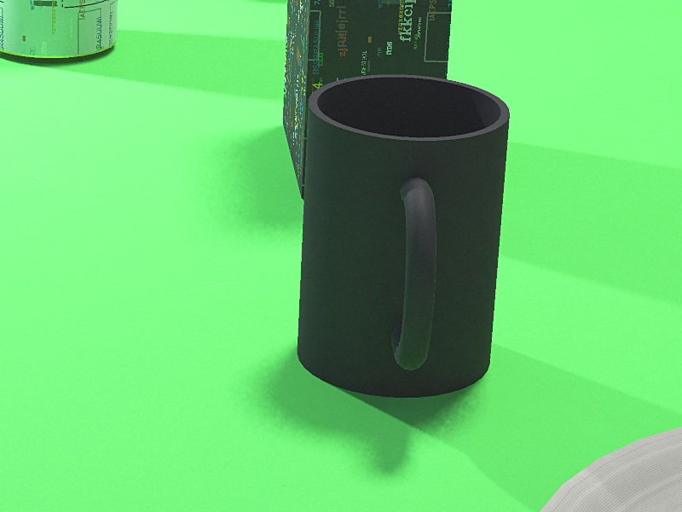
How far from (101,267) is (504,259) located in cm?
15.8

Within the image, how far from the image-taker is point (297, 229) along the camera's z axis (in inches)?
37.37

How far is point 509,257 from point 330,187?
0.16 m

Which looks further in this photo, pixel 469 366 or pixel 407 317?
pixel 469 366

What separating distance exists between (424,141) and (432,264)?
45mm

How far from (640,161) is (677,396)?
238 millimetres

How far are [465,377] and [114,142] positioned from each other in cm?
27.2

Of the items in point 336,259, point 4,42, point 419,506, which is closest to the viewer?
point 419,506

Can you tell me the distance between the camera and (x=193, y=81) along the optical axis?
1.12m

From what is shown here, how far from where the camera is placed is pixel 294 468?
29.91 inches

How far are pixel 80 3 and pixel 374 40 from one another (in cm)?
21.6

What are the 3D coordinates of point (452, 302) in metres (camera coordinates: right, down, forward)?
(0.038, 0.016, 0.803)

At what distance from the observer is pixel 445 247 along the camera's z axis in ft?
2.60

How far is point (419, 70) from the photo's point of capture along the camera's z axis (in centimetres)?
96.3

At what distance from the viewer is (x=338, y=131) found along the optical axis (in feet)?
2.57

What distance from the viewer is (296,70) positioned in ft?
3.29

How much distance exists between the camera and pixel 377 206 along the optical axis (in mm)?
786

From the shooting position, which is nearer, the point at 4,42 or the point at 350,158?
the point at 350,158

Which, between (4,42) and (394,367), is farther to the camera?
(4,42)

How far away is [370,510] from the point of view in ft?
2.42

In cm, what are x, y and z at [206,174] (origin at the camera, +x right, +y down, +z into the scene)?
(-5.7, -3.5, 100.2)

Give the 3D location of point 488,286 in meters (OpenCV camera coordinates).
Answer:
(0.051, 0.010, 0.815)

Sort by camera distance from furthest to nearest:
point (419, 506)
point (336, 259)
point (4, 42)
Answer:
point (4, 42) > point (336, 259) > point (419, 506)
